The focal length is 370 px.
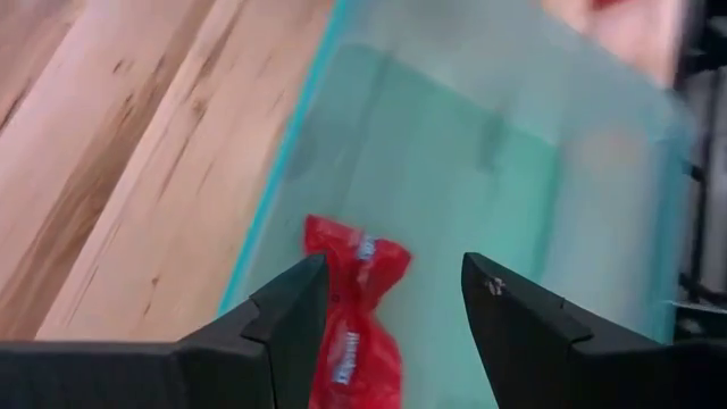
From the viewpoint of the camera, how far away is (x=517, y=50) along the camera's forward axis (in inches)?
9.61

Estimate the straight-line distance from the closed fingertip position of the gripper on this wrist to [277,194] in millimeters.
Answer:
90

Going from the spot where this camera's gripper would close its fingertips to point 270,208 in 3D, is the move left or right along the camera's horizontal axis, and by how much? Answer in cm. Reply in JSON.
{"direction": "left", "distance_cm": 5.6}

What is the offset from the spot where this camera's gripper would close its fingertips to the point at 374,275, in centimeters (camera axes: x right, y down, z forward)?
(-0.6, 1.3, 6.4)

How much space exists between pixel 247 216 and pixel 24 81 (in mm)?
103

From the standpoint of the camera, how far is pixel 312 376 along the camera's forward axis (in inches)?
3.40

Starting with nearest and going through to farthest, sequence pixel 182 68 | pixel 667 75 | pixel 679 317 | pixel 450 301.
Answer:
1. pixel 182 68
2. pixel 450 301
3. pixel 679 317
4. pixel 667 75

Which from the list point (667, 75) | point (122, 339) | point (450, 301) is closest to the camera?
point (122, 339)

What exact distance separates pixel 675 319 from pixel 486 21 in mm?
225

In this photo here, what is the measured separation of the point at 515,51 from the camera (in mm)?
243

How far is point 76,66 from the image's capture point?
0.511 feet

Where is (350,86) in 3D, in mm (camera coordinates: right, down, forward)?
(-8, -65, 199)

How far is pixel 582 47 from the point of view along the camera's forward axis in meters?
0.267

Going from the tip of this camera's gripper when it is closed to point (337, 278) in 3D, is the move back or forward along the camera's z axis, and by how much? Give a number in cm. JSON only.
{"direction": "forward", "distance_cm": 5.8}

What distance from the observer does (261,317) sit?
0.066m

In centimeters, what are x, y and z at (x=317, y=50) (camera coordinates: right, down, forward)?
(-2.6, -8.4, 19.5)

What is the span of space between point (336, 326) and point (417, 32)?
17.2 cm

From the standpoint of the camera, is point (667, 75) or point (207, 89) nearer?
point (207, 89)

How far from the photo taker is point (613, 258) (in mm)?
252

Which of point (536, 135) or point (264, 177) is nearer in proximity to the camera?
point (264, 177)

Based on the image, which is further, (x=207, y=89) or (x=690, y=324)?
(x=690, y=324)

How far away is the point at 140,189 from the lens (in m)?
0.159

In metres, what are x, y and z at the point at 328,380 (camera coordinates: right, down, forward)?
(-0.016, 0.076, 0.161)

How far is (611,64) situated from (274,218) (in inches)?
10.85

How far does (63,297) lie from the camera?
0.475ft

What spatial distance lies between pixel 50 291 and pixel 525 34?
0.973ft

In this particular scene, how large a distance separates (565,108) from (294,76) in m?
0.185
